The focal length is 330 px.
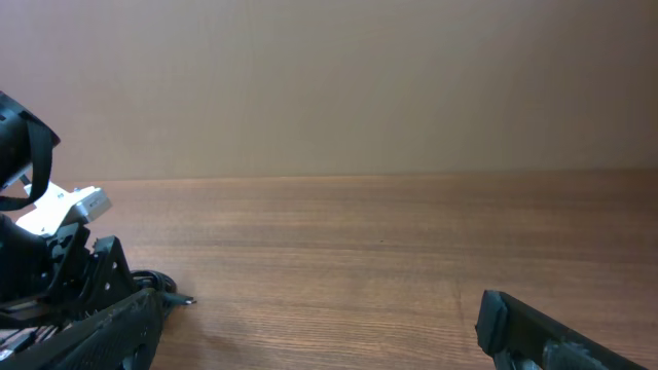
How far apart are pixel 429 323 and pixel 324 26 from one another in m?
0.45

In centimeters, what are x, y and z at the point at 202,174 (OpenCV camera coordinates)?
(-25.5, -2.0, 68.6)

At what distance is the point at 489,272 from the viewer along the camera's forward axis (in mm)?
364

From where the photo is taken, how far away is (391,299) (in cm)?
34.1

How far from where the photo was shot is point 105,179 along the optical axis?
72.6cm

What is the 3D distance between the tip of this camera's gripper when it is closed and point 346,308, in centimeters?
25.9

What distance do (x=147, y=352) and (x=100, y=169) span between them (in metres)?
0.77

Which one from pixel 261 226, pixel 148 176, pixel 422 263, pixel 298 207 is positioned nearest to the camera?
pixel 422 263

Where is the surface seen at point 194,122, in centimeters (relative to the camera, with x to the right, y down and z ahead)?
(-25.1, -11.7, 63.6)

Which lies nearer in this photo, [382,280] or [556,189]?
[382,280]

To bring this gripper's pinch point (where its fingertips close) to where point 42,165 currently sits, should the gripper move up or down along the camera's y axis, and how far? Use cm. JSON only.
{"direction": "up", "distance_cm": 4.9}

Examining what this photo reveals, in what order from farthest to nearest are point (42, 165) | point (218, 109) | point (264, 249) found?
point (218, 109), point (264, 249), point (42, 165)

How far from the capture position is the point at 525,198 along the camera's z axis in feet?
1.64

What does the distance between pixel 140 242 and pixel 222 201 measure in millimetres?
143

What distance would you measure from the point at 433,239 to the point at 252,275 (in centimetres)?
23.0

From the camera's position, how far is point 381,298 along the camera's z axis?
343 millimetres

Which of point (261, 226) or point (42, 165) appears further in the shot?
point (261, 226)

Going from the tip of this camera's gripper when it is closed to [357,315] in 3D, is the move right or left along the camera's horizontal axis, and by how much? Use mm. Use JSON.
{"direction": "right", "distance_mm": 31}

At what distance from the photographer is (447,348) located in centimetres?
28.4

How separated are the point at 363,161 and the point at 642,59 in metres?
0.44

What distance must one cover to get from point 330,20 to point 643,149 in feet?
1.82

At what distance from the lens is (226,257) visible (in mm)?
432

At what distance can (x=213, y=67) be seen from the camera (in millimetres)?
583

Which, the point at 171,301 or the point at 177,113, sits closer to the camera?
the point at 171,301

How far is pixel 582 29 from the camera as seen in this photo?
0.48 metres

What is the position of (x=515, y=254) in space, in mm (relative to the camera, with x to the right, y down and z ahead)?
(221, 82, 386)

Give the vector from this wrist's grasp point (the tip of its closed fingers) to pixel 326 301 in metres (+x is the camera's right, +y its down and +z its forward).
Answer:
(0.001, 0.088, 0.252)
